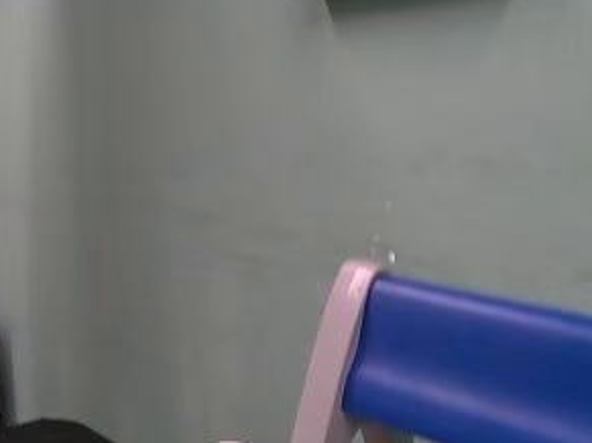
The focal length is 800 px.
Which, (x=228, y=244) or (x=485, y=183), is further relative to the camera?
(x=228, y=244)

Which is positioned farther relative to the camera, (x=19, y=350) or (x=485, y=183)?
(x=19, y=350)

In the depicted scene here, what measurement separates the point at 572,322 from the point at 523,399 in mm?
37

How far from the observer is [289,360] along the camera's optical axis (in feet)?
3.371

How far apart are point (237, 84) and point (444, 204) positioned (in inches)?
13.77

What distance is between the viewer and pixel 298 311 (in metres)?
1.010

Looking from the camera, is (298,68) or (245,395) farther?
(245,395)

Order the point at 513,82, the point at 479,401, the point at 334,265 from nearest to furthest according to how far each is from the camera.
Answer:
the point at 479,401, the point at 513,82, the point at 334,265

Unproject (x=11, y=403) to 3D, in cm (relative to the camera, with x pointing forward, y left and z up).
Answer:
(172.4, 64.2, -41.2)

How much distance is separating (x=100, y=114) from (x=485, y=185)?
733 mm

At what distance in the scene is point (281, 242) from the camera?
3.336 ft

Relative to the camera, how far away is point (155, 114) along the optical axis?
1.192 meters

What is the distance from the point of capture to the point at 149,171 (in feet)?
4.007

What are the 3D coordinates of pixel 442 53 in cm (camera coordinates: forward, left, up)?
(82.3, -14.0, 16.4)

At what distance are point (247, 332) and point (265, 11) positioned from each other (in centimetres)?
41.8

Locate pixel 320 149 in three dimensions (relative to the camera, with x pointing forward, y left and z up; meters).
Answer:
(0.955, -0.025, 0.083)

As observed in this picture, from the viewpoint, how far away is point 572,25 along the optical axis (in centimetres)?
72.6

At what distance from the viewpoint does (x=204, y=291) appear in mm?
1148

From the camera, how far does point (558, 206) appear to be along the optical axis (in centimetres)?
75.0

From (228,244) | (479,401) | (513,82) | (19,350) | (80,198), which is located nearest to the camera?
(479,401)

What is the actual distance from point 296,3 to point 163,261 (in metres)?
0.454

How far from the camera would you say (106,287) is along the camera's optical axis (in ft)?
4.441

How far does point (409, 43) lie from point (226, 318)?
1.523 feet
